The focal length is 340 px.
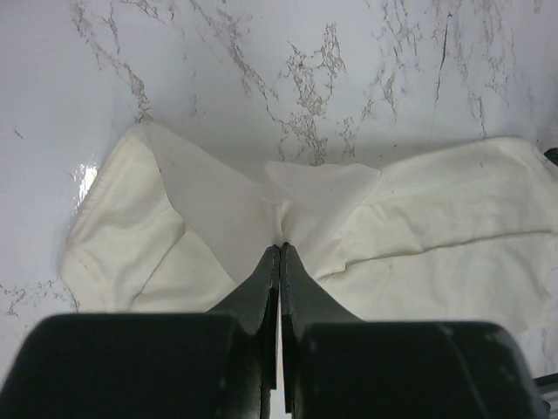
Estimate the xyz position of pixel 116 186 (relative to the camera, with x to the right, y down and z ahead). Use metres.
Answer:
(-0.146, -0.021, 0.295)

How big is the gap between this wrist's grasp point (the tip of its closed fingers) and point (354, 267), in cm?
27.0

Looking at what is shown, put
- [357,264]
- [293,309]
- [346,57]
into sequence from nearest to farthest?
[293,309] < [346,57] < [357,264]

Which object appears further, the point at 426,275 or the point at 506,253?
the point at 506,253

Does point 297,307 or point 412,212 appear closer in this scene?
point 297,307

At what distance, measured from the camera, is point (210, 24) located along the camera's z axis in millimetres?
302

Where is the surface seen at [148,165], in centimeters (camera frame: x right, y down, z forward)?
(-12.0, -4.0, 30.2)

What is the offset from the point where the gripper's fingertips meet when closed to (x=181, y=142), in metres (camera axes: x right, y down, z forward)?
(-0.089, -0.079, 0.153)

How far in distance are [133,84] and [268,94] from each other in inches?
4.75

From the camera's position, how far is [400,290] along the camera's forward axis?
1.439ft

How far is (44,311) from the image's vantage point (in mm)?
291

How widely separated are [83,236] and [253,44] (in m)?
0.230

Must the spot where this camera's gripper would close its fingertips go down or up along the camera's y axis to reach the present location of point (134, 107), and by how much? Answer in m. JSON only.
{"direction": "up", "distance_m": 0.107}

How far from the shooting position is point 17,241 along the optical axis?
0.904ft

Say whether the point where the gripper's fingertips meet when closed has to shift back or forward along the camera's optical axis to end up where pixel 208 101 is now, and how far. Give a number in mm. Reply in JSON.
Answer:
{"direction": "forward", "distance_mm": 163}

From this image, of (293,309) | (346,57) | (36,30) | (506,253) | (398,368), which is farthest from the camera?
(506,253)

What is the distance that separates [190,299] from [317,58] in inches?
10.77

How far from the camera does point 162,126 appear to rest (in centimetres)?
30.1

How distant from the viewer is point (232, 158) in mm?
329

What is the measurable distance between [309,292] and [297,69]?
0.295 meters

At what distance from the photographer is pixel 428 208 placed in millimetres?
434

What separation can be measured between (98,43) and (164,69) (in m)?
0.052

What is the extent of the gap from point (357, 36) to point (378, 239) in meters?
0.227

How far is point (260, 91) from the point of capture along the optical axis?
32.9 cm

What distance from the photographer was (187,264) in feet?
1.087

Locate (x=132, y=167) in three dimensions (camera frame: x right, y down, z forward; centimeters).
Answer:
(-13.2, -3.8, 29.8)

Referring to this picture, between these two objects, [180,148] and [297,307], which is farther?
[180,148]
